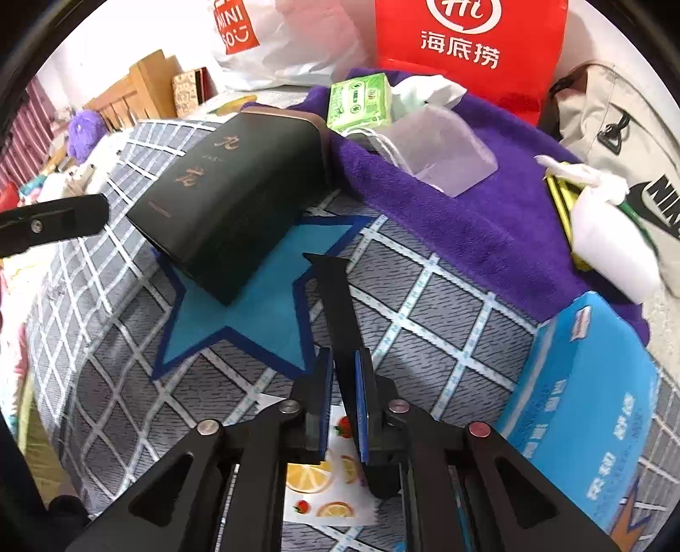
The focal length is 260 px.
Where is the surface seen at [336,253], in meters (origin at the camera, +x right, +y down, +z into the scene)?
(-0.006, -0.022, 0.160)

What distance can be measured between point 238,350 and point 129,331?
97mm

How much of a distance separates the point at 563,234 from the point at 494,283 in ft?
0.34

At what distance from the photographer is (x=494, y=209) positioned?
170 millimetres

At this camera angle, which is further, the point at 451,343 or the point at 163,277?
the point at 163,277

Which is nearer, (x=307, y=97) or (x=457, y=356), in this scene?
(x=457, y=356)

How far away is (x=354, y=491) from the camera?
10.0cm

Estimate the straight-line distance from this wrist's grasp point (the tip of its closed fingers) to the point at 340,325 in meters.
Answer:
0.02

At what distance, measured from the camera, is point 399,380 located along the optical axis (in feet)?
0.42

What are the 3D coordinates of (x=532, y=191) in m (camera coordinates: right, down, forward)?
(0.169, -0.089, 0.181)

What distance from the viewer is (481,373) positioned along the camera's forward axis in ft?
0.41

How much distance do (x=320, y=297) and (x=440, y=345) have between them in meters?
0.07

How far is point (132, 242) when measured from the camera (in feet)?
0.58

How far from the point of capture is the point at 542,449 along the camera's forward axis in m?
0.06

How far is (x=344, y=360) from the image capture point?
0.429ft

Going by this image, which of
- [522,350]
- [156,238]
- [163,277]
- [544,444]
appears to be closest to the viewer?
[544,444]

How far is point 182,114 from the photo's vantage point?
0.57 meters

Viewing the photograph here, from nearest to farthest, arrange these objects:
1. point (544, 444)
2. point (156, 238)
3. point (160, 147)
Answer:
point (544, 444) → point (156, 238) → point (160, 147)

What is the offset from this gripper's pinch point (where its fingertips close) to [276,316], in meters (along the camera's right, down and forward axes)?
(-0.040, -0.021, 0.015)

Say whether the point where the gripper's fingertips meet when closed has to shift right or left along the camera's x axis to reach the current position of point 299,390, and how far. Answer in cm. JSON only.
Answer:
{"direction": "left", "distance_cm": 1.7}

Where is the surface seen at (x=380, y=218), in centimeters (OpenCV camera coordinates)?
(2.3, -4.7, 16.8)

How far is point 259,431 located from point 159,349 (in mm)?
122

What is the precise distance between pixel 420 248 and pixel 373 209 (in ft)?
0.14

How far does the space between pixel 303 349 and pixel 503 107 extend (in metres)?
0.33

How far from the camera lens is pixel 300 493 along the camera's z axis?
0.325ft

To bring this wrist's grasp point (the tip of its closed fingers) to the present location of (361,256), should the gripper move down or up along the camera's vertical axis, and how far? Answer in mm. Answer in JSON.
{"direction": "up", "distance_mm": 56}

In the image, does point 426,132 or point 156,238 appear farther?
point 426,132
